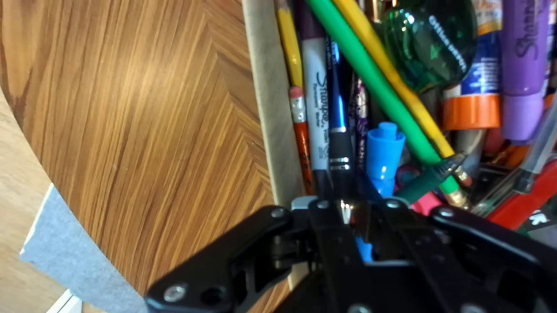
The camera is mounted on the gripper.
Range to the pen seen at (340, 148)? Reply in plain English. Measured from the camera, the pen seen at (340, 148) is 168mm away.
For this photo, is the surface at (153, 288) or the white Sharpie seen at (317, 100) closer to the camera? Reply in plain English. Weighing the surface at (153, 288) against the white Sharpie seen at (317, 100) for camera distance, the nearer is the surface at (153, 288).
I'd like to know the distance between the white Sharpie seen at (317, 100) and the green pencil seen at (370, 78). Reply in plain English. The straight-line distance between the white Sharpie seen at (317, 100) and the green pencil seen at (370, 78) is 28mm.
